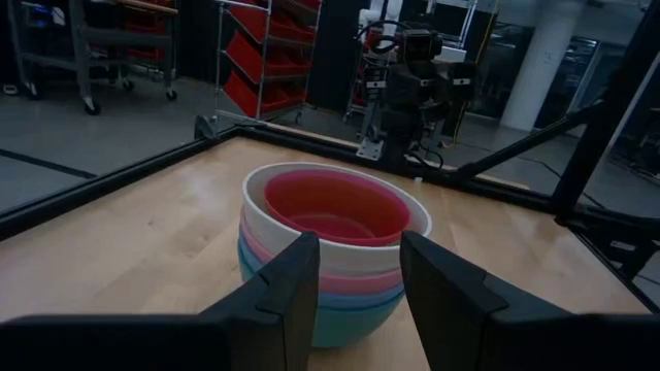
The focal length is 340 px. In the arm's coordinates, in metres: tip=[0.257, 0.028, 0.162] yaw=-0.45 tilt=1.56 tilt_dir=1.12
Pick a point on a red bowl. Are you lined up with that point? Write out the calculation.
Red bowl: at (328, 202)
Going straight down, the gripper lands: below the image
Error right in the image ≈ -0.001 m
Error up in the image ≈ 0.200 m
Image right, in the arm's axes = (cos(yaw), sin(yaw)) = (cos(-0.45), sin(-0.45)) = (0.900, -0.435)
Image up, in the arm's axes = (-sin(yaw), cos(yaw)) = (0.435, 0.900)
Move = error right * image right + error up * image up = -0.001 * (0.900, -0.435) + 0.200 * (0.435, 0.900) = (0.086, 0.180) m
New position = tip + move = (0.257, 0.028) + (0.086, 0.180) = (0.343, 0.208) m
Length of the move = sqrt(0.086^2 + 0.180^2) = 0.199 m
Lined up (within 0.02 m)? 0.199 >= 0.02, so no
